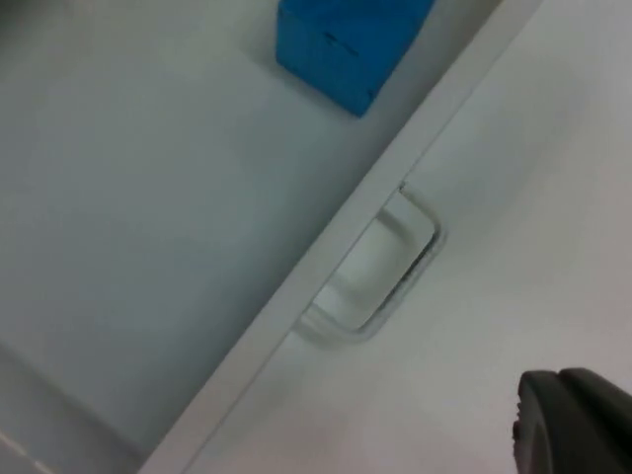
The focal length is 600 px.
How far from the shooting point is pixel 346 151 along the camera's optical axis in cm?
29.2

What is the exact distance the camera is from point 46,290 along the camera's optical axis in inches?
11.22

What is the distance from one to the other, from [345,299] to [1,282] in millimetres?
162

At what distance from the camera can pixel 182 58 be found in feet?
0.99

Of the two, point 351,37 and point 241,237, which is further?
point 241,237

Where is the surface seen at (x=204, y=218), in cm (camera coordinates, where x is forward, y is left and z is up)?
(28.8, 5.5, 1.4)

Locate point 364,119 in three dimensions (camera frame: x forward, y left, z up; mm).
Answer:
(295, -22, 62)

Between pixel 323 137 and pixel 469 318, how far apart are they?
4.31 inches

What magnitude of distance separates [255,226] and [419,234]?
77 mm

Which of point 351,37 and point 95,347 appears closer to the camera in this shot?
point 351,37

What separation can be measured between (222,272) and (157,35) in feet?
0.40

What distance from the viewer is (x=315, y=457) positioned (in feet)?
0.85

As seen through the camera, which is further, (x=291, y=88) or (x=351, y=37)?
(x=291, y=88)

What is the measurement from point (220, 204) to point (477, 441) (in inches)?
6.16

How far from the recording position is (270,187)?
290mm

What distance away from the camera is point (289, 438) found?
0.26m

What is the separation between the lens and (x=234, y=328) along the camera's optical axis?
10.82 inches

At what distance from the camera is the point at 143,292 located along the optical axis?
0.28 metres

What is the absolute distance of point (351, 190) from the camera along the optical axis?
0.29 meters

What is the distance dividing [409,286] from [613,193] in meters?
0.10

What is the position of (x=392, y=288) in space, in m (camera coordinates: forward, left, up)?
(0.275, -0.033, -0.019)
